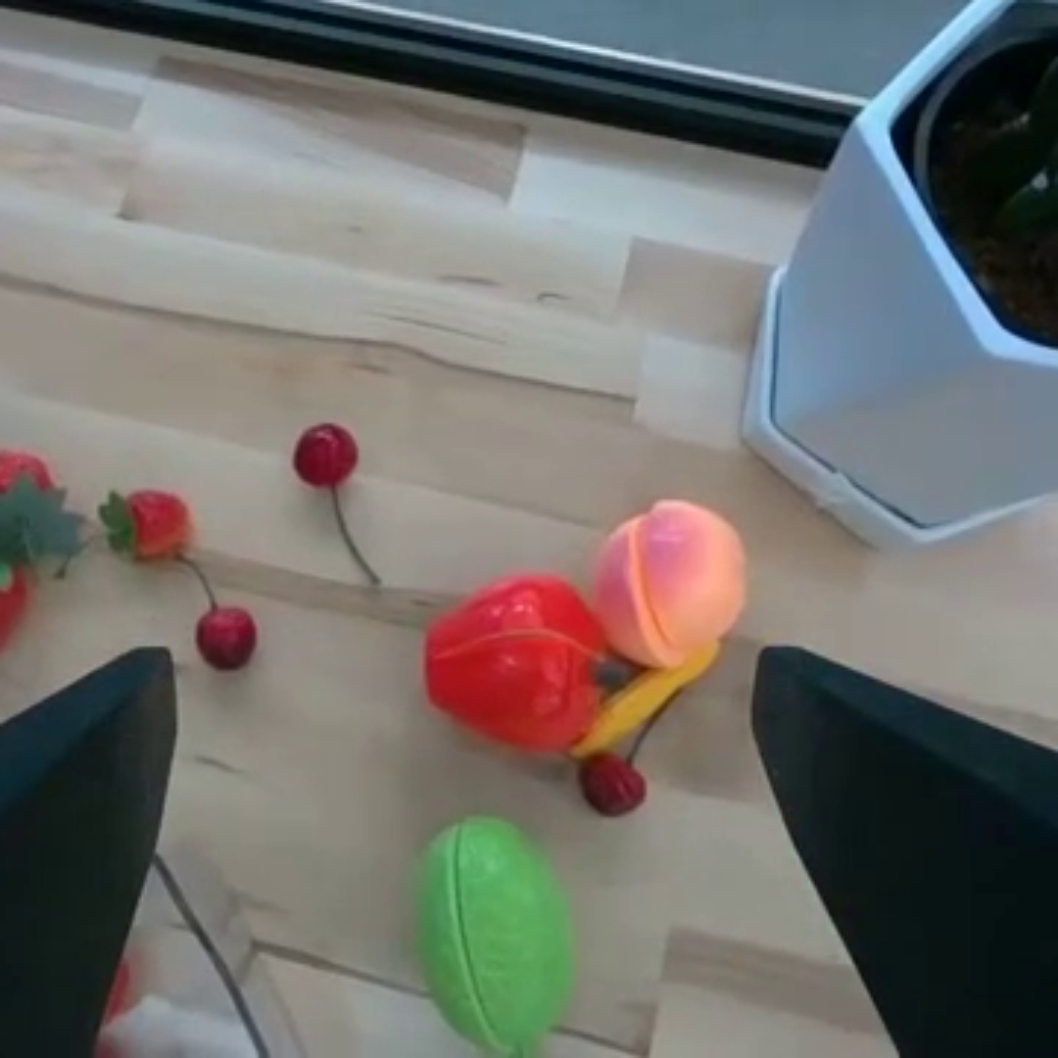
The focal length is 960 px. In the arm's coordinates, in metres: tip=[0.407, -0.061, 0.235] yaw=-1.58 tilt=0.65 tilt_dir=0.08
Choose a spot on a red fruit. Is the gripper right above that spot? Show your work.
Red fruit: pixel (612, 780)
Going straight down, the gripper lands at: (474, 769)
Offset right in the image ≈ 0.047 m
Offset up in the image ≈ -0.005 m
Image right, in the arm's axes = (cos(yaw), sin(yaw)) = (cos(-1.58), sin(-1.58)) = (-0.009, -1.000)
Image up, in the arm's axes = (-sin(yaw), cos(yaw)) = (1.000, -0.009)
Move = offset right × image right + offset up × image up = 0.047 × (-0.009, -1.000) + (-0.005) × (1.000, -0.009) = (-0.005, -0.047) m
Target = tip + move = (0.407, -0.061) + (-0.005, -0.047) = (0.402, -0.108) m
Length of the move = √((-0.005)² + (-0.047)²) = 0.047 m
Lined up (within 0.02 m)? 0.047 ≥ 0.02, so no
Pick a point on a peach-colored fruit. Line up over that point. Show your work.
Peach-colored fruit: pixel (671, 562)
Going straight down, the gripper lands at: (474, 769)
Offset right in the image ≈ 0.067 m
Offset up in the image ≈ 0.066 m
Image right, in the arm's axes = (cos(yaw), sin(yaw)) = (cos(-1.58), sin(-1.58)) = (-0.009, -1.000)
Image up, in the arm's axes = (-sin(yaw), cos(yaw)) = (1.000, -0.009)
Move = offset right × image right + offset up × image up = 0.067 × (-0.009, -1.000) + 0.066 × (1.000, -0.009) = (0.065, -0.068) m
Target = tip + move = (0.407, -0.061) + (0.065, -0.068) = (0.472, -0.129) m
Length of the move = √(0.065² + (-0.068)²) = 0.094 m
Already lined up (within 0.02 m)? 0.094 ≥ 0.02, so no
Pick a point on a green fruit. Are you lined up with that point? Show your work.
Green fruit: pixel (495, 906)
Going straight down, the gripper lands at: (474, 769)
Offset right in the image ≈ 0.005 m
Offset up in the image ≈ -0.042 m
Image right, in the arm's axes = (cos(yaw), sin(yaw)) = (cos(-1.58), sin(-1.58)) = (-0.009, -1.000)
Image up, in the arm's axes = (-sin(yaw), cos(yaw)) = (1.000, -0.009)
Move = offset right × image right + offset up × image up = 0.005 × (-0.009, -1.000) + (-0.042) × (1.000, -0.009) = (-0.042, -0.005) m
Target = tip + move = (0.407, -0.061) + (-0.042, -0.005) = (0.365, -0.066) m
Length of the move = √((-0.042)² + (-0.005)²) = 0.042 m
Lined up (within 0.02 m)? 0.042 ≥ 0.02, so no
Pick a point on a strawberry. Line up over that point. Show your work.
Strawberry: pixel (148, 515)
Going straight down, the gripper lands at: (474, 769)
Offset right in the image ≈ -0.119 m
Offset up in the image ≈ 0.090 m
Image right, in the arm's axes = (cos(yaw), sin(yaw)) = (cos(-1.58), sin(-1.58)) = (-0.009, -1.000)
Image up, in the arm's axes = (-sin(yaw), cos(yaw)) = (1.000, -0.009)
Move = offset right × image right + offset up × image up = -0.119 × (-0.009, -1.000) + 0.090 × (1.000, -0.009) = (0.091, 0.118) m
Target = tip + move = (0.407, -0.061) + (0.091, 0.118) = (0.498, 0.057) m
Length of the move = √(0.091² + 0.118²) = 0.149 m
Already lined up (within 0.02 m)? 0.149 ≥ 0.02, so no
